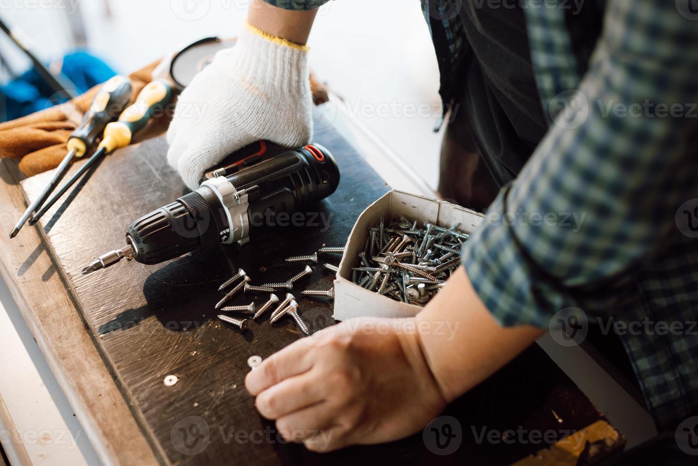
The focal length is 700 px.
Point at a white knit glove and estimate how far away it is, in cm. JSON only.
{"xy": [242, 103], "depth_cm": 60.3}
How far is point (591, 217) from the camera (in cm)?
35.3
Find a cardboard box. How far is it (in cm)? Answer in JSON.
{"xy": [356, 241], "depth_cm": 52.4}
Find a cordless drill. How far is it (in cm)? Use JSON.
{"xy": [229, 207], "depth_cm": 54.4}
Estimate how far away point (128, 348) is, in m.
0.498
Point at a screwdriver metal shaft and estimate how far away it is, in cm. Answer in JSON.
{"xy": [45, 191], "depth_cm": 60.0}
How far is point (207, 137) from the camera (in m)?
0.593
